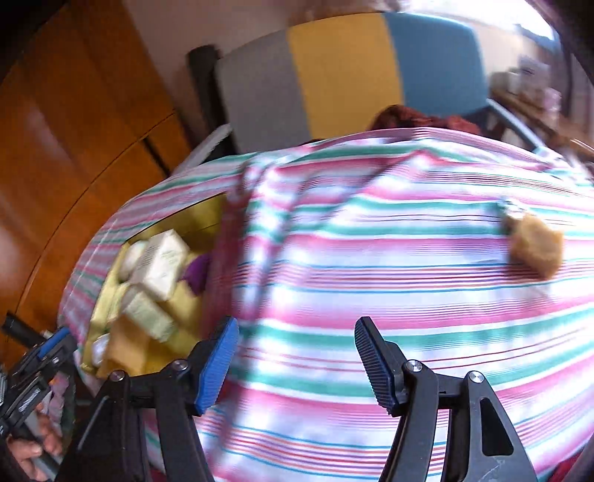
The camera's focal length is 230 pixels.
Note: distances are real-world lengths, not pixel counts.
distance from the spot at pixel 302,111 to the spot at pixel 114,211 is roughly 0.961 m
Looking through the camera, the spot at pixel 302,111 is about 0.762 m away.
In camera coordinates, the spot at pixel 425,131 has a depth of 0.310 m.
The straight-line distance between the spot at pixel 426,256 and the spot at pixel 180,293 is 0.322 m.
